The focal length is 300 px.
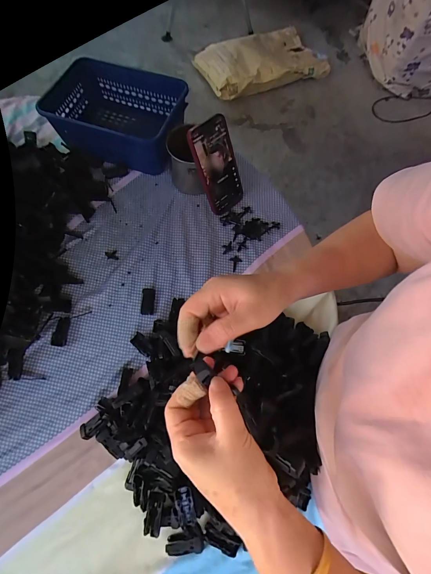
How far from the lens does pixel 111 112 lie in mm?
684

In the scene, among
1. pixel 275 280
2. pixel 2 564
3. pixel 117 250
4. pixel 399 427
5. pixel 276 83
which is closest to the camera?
pixel 399 427

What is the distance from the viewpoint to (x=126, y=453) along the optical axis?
16.15 inches

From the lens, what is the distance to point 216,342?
246 mm

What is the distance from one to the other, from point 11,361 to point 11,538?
22.9 centimetres

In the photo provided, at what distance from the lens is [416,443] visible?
18.5 cm

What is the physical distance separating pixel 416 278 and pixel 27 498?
53.0 cm

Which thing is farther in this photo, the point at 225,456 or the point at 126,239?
the point at 126,239

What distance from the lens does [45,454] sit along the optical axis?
0.423 metres

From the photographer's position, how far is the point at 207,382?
0.802 feet

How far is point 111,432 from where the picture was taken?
415mm

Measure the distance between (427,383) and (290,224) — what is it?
1.398ft

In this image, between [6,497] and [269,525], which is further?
[6,497]

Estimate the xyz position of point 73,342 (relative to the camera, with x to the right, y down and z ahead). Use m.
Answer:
(-0.231, 0.089, 0.483)

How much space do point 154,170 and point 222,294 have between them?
449mm

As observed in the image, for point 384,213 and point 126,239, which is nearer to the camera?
point 384,213

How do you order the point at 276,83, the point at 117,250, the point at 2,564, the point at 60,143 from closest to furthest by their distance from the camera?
1. the point at 2,564
2. the point at 117,250
3. the point at 60,143
4. the point at 276,83

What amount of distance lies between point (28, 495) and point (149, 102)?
74.3 centimetres

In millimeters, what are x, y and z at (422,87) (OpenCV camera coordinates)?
(1422, -1376, 2048)

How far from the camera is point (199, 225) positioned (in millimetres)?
578

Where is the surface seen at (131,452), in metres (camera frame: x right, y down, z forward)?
(-0.116, 0.228, 0.409)

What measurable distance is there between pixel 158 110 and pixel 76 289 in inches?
17.23

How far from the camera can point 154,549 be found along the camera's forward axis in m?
0.381
